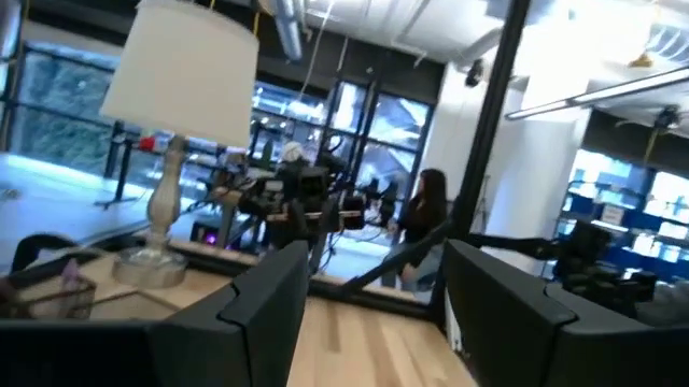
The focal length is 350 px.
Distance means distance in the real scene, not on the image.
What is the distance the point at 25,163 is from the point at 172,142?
5.259m

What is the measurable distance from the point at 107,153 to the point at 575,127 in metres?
5.842

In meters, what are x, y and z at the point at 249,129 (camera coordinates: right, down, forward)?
(-0.181, -0.125, 0.647)

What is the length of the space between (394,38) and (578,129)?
255.0cm

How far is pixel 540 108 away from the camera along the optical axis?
14.097 ft

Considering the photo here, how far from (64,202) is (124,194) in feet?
2.645

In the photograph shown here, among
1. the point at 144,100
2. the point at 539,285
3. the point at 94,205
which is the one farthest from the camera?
the point at 94,205

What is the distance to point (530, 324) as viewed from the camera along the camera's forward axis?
2.53 inches

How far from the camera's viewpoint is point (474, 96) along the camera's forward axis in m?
4.806

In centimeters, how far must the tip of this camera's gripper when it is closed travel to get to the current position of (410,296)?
86.4

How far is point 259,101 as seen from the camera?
4450 millimetres

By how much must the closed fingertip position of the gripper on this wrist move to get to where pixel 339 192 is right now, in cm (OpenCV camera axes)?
(-2.4, -2.7, 56.5)

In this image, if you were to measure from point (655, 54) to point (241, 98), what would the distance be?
3474mm

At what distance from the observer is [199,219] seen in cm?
283.7

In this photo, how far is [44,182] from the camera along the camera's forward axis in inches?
156.12

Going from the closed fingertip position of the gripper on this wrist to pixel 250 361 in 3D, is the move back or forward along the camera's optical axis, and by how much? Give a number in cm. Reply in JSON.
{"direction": "back", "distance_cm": 5.0}

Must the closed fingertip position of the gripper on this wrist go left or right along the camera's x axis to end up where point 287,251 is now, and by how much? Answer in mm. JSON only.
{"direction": "left", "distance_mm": 26}

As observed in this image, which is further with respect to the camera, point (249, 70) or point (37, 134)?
point (37, 134)

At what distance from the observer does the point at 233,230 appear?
2.216 m

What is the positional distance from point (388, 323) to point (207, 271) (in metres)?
0.409

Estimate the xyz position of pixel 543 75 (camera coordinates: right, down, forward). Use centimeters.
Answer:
(234.5, -145.0, 413.0)

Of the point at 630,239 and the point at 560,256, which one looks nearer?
the point at 560,256

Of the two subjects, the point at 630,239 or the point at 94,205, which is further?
the point at 630,239

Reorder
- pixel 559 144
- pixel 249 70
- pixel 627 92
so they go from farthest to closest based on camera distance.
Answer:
pixel 559 144 > pixel 627 92 > pixel 249 70

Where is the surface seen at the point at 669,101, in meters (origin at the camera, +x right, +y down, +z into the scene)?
(3.700, -1.096, 3.961)

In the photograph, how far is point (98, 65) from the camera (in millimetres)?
4336

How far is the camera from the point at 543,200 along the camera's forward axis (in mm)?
4291
